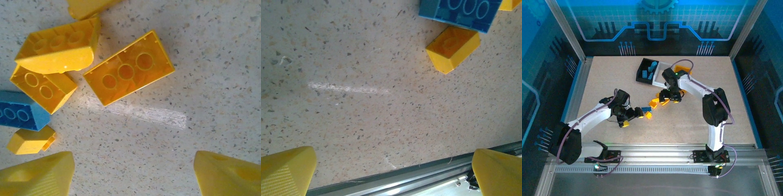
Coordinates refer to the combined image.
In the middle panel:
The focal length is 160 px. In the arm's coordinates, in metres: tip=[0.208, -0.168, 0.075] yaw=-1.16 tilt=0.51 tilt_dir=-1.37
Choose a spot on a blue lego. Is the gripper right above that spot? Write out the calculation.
Blue lego: at (461, 12)
Spot straight below the gripper: (358, 100)
Error right in the image ≈ 0.082 m
Error up in the image ≈ 0.068 m
Image right, in the arm's axes = (cos(yaw), sin(yaw)) = (cos(-1.16), sin(-1.16)) = (0.399, -0.917)
Image up, in the arm's axes = (-sin(yaw), cos(yaw)) = (0.917, 0.399)
Move = error right * image right + error up * image up = 0.082 * (0.399, -0.917) + 0.068 * (0.917, 0.399) = (0.095, -0.048) m
Goal = tip + move = (0.208, -0.168) + (0.095, -0.048) = (0.303, -0.216) m
Distance to move = sqrt(0.095^2 + (-0.048)^2) = 0.106 m
Lined up (within 0.02 m)? 0.106 >= 0.02, so no
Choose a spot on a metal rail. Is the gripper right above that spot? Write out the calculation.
Metal rail: at (424, 179)
Spot straight below the gripper: (358, 100)
Error right in the image ≈ 0.100 m
Error up in the image ≈ -0.211 m
Image right, in the arm's axes = (cos(yaw), sin(yaw)) = (cos(-1.16), sin(-1.16)) = (0.399, -0.917)
Image up, in the arm's axes = (-sin(yaw), cos(yaw)) = (0.917, 0.399)
Move = error right * image right + error up * image up = 0.100 * (0.399, -0.917) + (-0.211) * (0.917, 0.399) = (-0.154, -0.176) m
Goal = tip + move = (0.208, -0.168) + (-0.154, -0.176) = (0.054, -0.344) m
Distance to move = sqrt((-0.154)^2 + (-0.176)^2) = 0.234 m
Lined up (within 0.02 m)? 0.234 >= 0.02, so no
